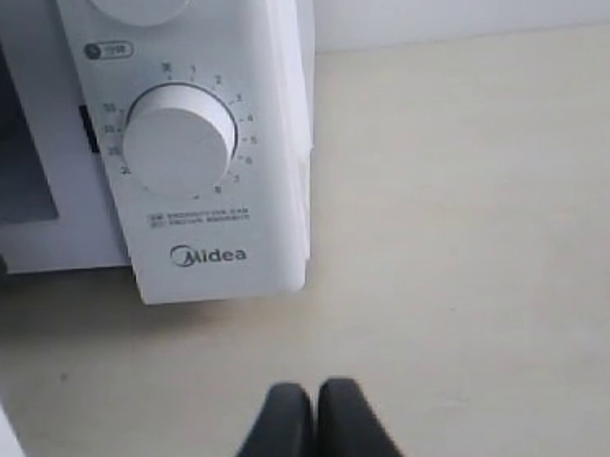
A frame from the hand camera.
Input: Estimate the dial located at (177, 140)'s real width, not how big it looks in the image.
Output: 43 millimetres
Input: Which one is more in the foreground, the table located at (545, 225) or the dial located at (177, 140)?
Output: the dial
